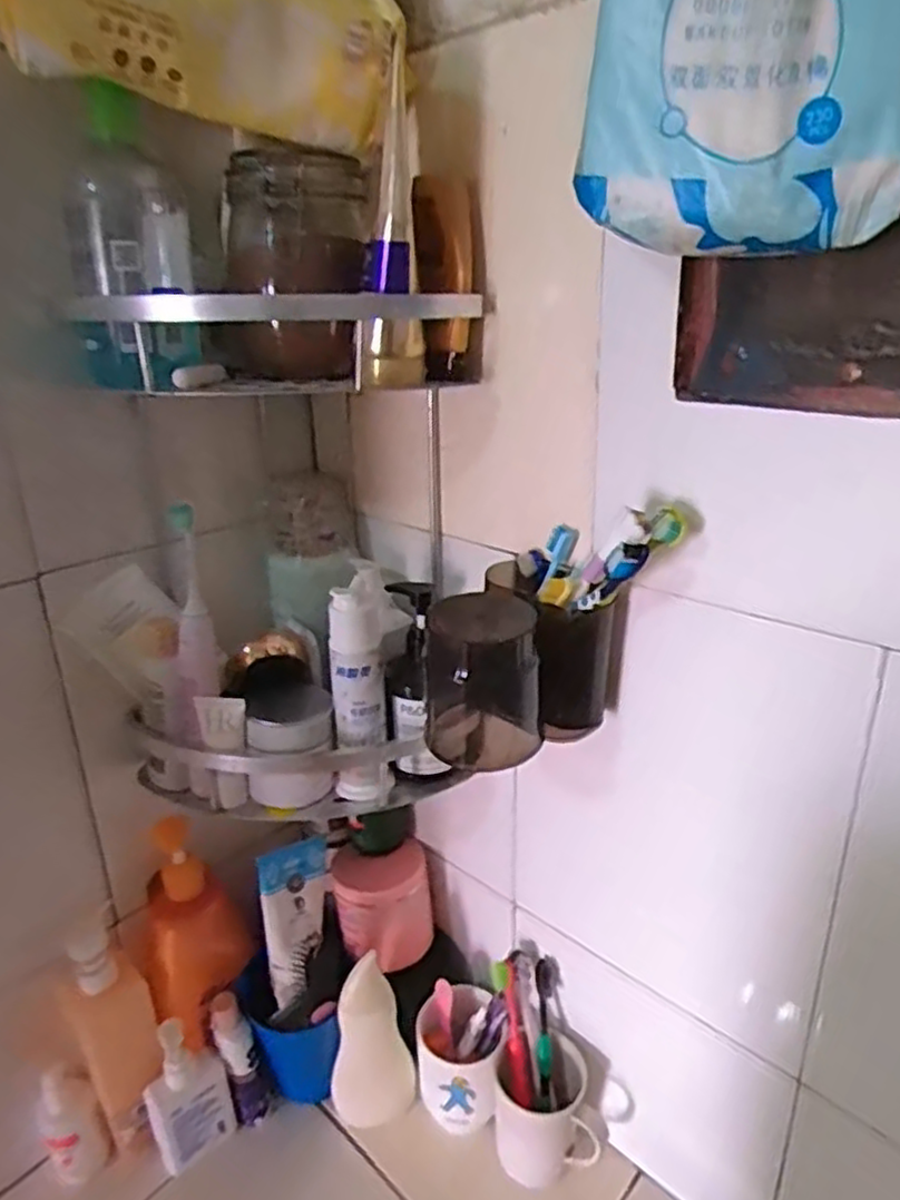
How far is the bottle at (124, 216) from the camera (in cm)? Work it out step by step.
Opposite edges: (110, 83), (148, 390)
Real size ≈ 18.6 cm
Size in the image = √((148 − 110)² + (390 − 83)²) = 309 px
Focal length ≈ 770 px
Distance = focal length × real size / size in the image = 770 × 18.6 / 309 = 46.3 cm
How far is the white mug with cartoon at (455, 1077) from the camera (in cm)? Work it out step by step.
Opposite edges: (469, 984), (448, 1134)
Real size ≈ 13.7 cm
Size in the image = √((469 − 448)² + (1134 − 984)²) = 151 px
Distance = focal length × real size / size in the image = 770 × 13.7 / 151 = 69.9 cm
